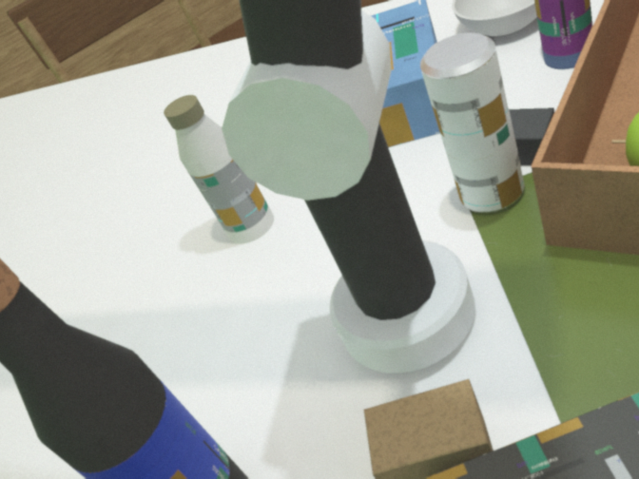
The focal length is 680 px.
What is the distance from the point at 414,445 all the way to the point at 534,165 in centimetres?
19.9

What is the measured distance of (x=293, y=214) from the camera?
627mm

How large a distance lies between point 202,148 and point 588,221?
11.95 inches

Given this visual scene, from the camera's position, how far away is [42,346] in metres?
0.306

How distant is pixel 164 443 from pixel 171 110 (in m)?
0.290

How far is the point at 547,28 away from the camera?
2.021 ft

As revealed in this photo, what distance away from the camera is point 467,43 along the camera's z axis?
465 millimetres

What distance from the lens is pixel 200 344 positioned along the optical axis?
1.801 ft

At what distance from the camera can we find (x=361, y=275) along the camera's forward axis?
42.1 cm

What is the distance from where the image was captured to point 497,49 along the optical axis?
2.308ft

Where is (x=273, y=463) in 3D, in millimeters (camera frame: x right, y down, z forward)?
(-30, 146, 444)

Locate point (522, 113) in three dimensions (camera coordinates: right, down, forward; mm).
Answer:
(171, -106, 563)

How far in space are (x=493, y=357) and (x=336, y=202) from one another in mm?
155

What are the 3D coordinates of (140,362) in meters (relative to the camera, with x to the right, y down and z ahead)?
(-0.091, 0.063, 0.349)

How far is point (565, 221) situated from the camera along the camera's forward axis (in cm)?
46.2

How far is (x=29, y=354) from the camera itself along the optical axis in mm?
304

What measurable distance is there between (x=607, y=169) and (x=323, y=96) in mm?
204
